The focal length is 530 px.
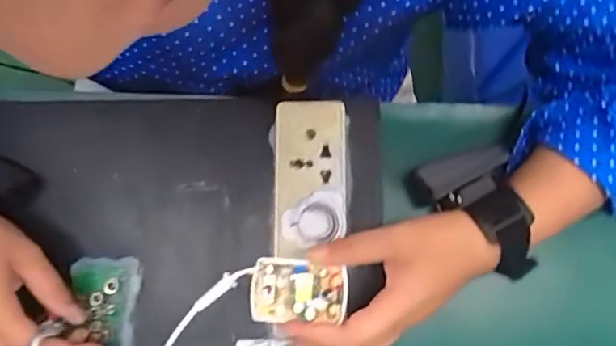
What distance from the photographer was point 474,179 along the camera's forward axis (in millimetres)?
371

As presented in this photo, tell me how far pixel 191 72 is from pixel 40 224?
165 mm

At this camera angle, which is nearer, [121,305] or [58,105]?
[121,305]

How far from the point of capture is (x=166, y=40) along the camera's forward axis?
34.5 cm

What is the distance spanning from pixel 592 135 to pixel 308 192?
19.7 centimetres

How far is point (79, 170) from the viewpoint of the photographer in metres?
0.42

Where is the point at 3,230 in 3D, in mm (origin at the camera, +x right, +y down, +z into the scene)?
(-205, 39, 358)

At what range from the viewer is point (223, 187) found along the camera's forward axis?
1.377ft

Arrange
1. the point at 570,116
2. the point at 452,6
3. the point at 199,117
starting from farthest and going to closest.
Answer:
the point at 199,117, the point at 570,116, the point at 452,6

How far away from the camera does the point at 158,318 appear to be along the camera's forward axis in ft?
1.32

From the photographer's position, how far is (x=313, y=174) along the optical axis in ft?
1.28

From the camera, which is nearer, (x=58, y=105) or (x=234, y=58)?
(x=234, y=58)

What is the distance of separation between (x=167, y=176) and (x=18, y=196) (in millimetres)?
111

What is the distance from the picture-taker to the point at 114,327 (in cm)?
39.6

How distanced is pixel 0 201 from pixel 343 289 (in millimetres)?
263

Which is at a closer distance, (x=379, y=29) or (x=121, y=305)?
(x=379, y=29)

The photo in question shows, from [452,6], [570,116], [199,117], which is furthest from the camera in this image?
[199,117]

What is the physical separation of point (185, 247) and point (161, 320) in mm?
57

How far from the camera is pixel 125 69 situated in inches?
15.03

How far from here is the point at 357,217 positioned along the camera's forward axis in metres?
0.41

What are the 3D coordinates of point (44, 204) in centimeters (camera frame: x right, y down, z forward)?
(-20.5, 2.4, 41.5)

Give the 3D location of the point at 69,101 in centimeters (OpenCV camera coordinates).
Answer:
(-20.2, -6.1, 45.3)

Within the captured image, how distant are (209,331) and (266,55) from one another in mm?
208
